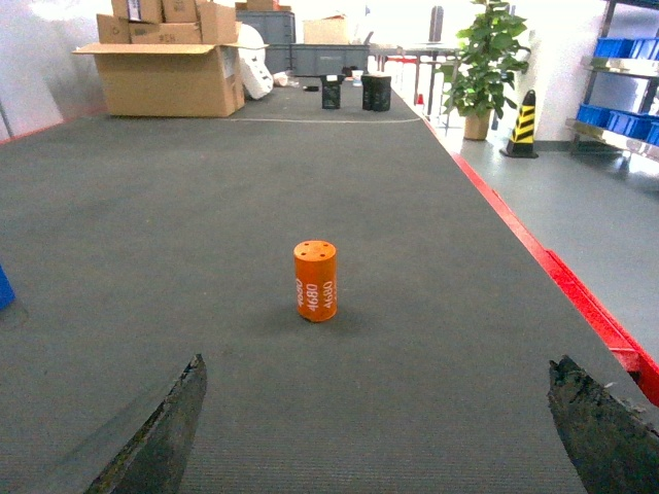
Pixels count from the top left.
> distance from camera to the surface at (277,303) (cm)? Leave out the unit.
48.3
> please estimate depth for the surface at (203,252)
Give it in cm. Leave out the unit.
59.6
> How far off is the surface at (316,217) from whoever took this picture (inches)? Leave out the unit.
28.1
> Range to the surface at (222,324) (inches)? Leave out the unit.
17.7
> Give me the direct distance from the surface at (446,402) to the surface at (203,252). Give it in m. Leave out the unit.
0.398
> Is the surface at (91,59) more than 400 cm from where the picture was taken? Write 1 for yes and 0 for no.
0
